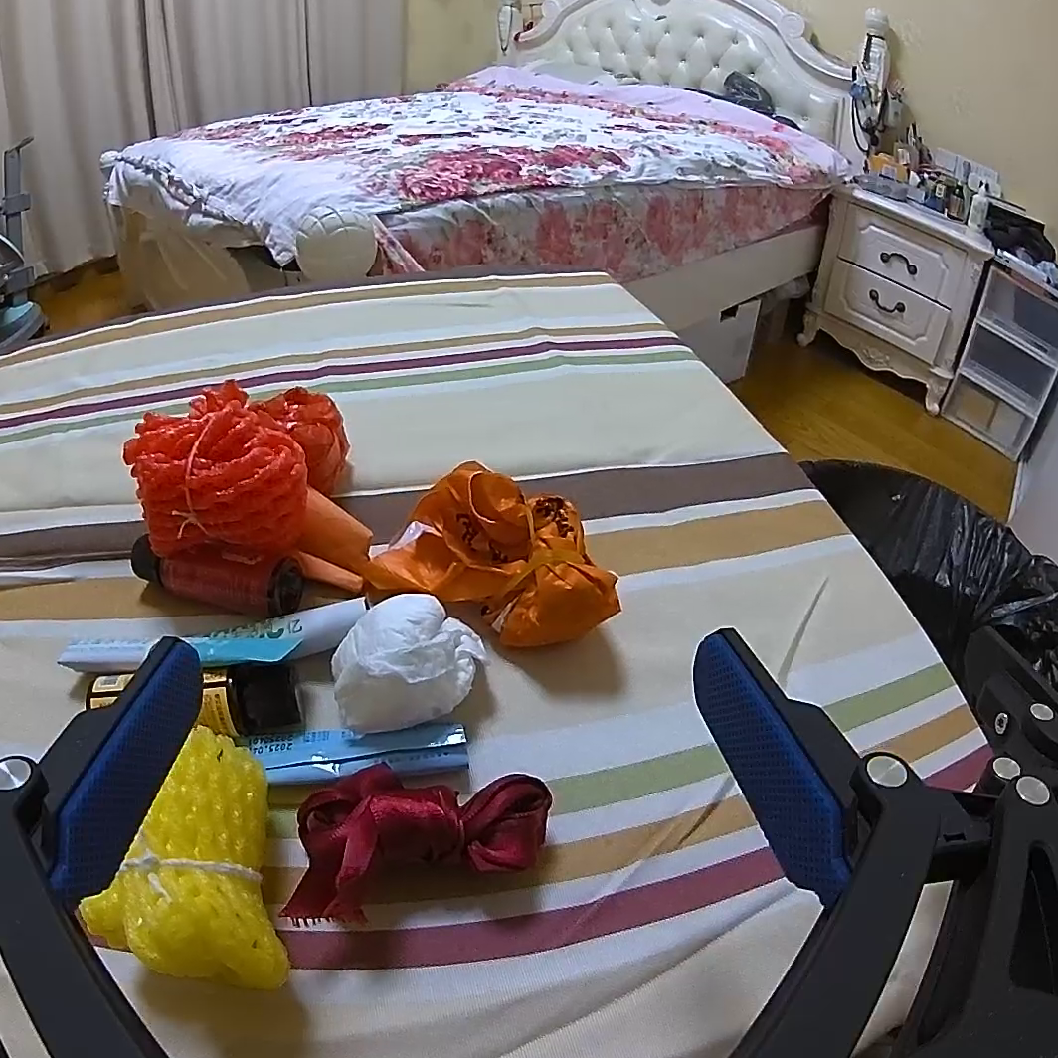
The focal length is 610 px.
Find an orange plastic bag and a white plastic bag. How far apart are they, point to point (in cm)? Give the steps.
Orange plastic bag: at (478, 540), depth ≈ 21.1 cm
White plastic bag: at (407, 665), depth ≈ 16.1 cm
Gap in the image plane ≈ 3.7 cm
Depth gap = 21.1 - 16.1 = 5.0 cm
Distance = sqrt(gap in the image plane^2 + depth gap^2) = sqrt(3.7^2 + 5.0^2) = 6.2 cm
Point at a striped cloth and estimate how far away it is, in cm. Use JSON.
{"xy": [606, 962], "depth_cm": 12.0}
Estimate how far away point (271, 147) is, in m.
1.058
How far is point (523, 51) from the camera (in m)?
2.448
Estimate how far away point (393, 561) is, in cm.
21.7
